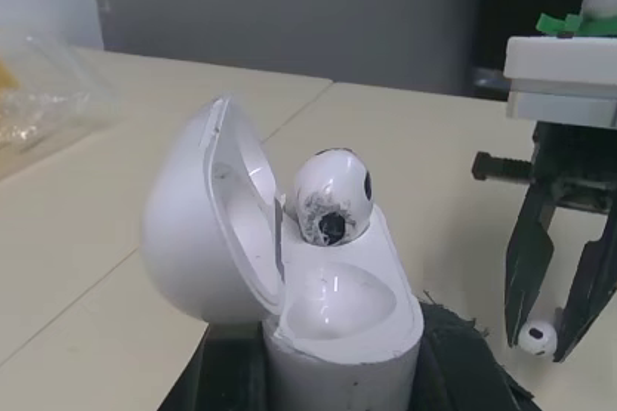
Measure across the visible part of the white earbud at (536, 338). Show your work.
Physical size ~ 1.4 cm
Opposite edges: (518, 338), (557, 338)
Apparent size = 557 - 518 = 39 px
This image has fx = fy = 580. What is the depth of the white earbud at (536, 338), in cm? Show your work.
Depth = focal length * physical size / apparent size = 580 * 1.4 / 39 = 20.8 cm
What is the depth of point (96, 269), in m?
0.343
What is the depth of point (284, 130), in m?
0.502
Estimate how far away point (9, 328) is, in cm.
29.7
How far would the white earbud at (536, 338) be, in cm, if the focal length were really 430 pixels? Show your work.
Depth = focal length * physical size / apparent size = 430 * 1.4 / 39 = 15.4 cm
